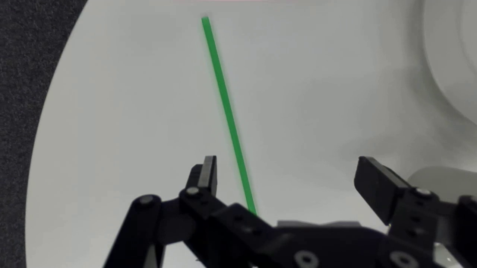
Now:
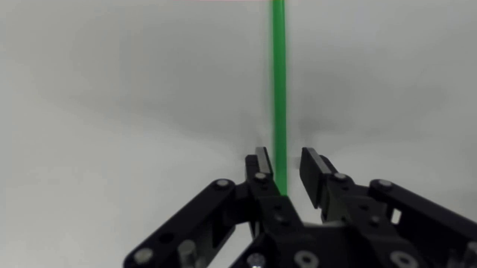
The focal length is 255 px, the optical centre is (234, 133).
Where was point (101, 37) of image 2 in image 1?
[118, 94]
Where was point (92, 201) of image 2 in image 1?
[136, 186]
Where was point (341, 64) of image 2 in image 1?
[260, 77]
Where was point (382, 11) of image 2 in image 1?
[278, 37]
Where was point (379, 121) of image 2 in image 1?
[291, 106]
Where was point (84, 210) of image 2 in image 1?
[134, 192]
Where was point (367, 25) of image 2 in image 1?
[271, 49]
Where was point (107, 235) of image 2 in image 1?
hidden
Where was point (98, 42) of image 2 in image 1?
[117, 97]
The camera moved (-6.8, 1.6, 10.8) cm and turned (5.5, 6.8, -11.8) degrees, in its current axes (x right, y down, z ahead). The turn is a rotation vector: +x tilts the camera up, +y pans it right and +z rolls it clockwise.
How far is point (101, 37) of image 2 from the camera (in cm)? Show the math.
Same point in image 1: (118, 94)
Lens distortion: small
Corrected for the turn = (118, 94) rotated by (-5.5, -6.8, 11.8) degrees = (90, 90)
Parallax in y = 90 - 37 = 53 px
Pixels from centre = 90 - 133 = -43 px
Depth = (focal length * move down - pixels from centre * move ahead) / parallax = (255 * 1.6 - (-43) * 10.8) / 53 = (408 - (-464.4)) / 53 = 872.4 / 53 = 16.5 cm
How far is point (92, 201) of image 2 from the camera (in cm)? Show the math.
Same point in image 1: (136, 186)
Lens distortion: small
Corrected for the turn = (136, 186) rotated by (-5.5, -6.8, 11.8) degrees = (85, 189)
Parallax in y = 189 - 201 = -12 px
Pixels from centre = 189 - 133 = 56 px
Depth = (focal length * move down - pixels from centre * move ahead) / parallax = (255 * 1.6 - 56 * 10.8) / (-12) = (408 - 604.8) / (-12) = -196.8 / (-12) = 16.4 cm
